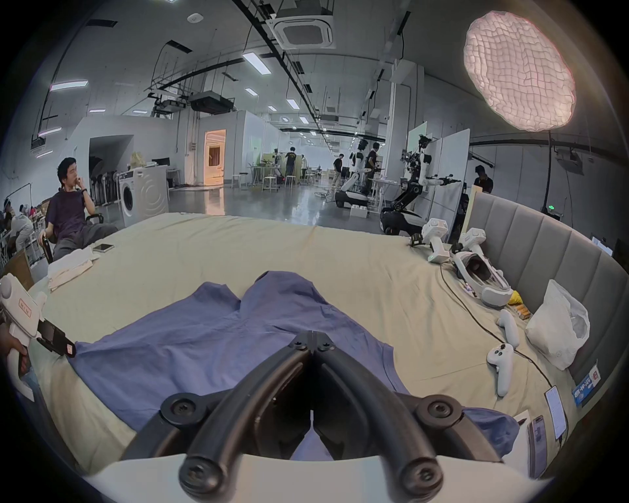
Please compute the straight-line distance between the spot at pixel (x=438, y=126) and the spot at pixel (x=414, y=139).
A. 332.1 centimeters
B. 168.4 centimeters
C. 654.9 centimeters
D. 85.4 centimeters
A

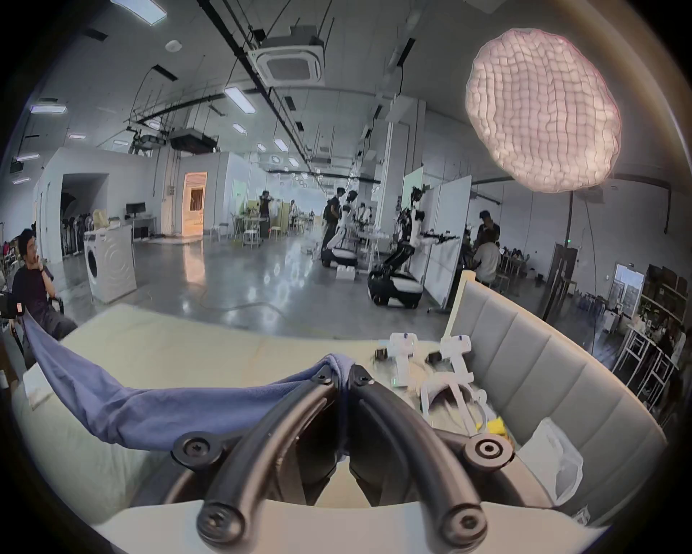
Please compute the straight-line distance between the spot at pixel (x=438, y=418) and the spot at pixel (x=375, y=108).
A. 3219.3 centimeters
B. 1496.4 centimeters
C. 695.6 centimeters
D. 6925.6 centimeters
C

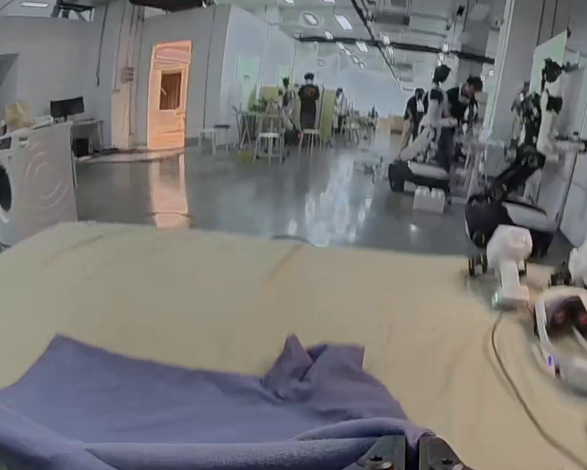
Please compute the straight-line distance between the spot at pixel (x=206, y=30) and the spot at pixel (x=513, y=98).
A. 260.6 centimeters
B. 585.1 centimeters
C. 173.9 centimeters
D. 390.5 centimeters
B

